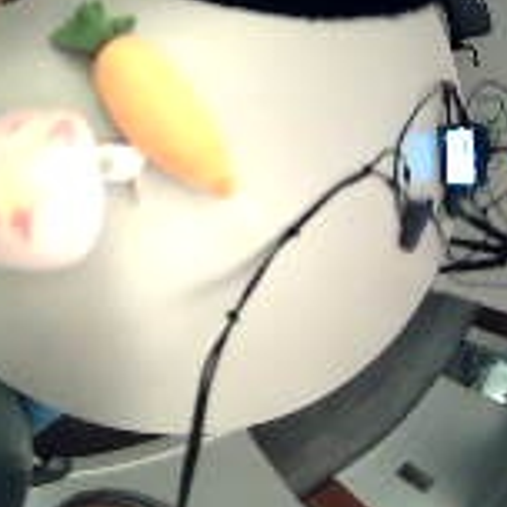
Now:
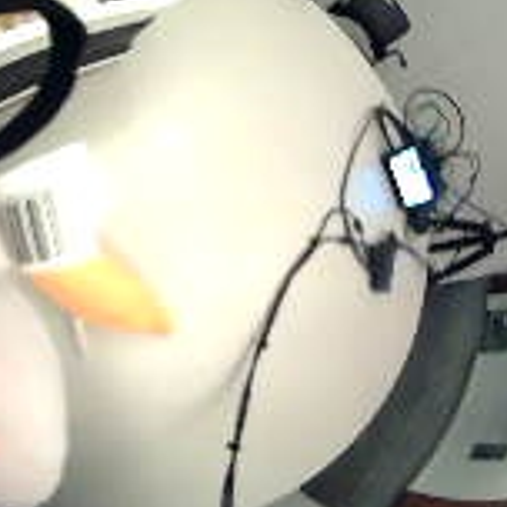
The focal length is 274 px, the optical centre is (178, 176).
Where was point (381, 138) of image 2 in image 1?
[442, 111]
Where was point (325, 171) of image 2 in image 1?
[388, 115]
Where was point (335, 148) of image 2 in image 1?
[402, 99]
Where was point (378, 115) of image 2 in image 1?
[445, 89]
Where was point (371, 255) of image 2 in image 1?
[409, 210]
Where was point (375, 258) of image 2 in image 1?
[411, 214]
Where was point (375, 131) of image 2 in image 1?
[438, 103]
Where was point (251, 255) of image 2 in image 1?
[313, 153]
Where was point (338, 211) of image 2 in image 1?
[393, 153]
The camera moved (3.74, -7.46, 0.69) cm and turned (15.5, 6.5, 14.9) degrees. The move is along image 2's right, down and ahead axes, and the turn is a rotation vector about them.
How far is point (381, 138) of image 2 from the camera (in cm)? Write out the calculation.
Match in image 1: (442, 111)
Lens distortion: too large to triangulate
Depth by eye ~ 50.8 cm
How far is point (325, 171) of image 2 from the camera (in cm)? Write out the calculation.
Match in image 1: (388, 115)
Lens distortion: too large to triangulate
Depth by eye ~ 40.2 cm
